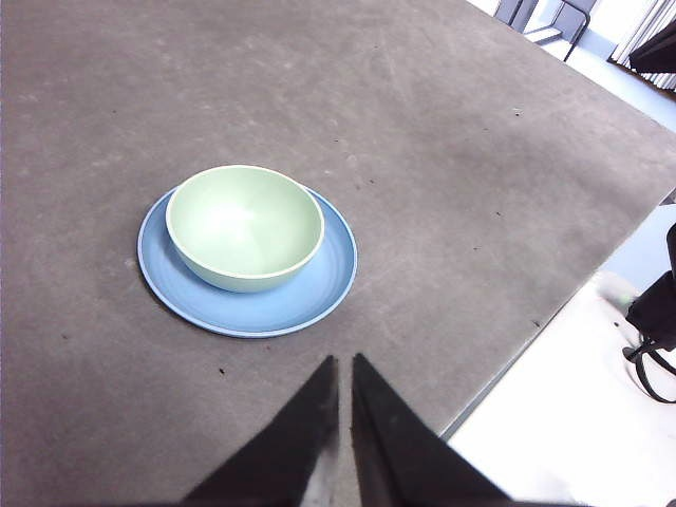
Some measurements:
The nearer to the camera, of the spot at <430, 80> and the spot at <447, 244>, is the spot at <447, 244>.
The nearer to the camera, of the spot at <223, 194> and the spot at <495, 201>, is the spot at <223, 194>.
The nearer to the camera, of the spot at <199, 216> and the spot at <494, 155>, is the spot at <199, 216>.
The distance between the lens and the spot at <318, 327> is 43.8 cm.
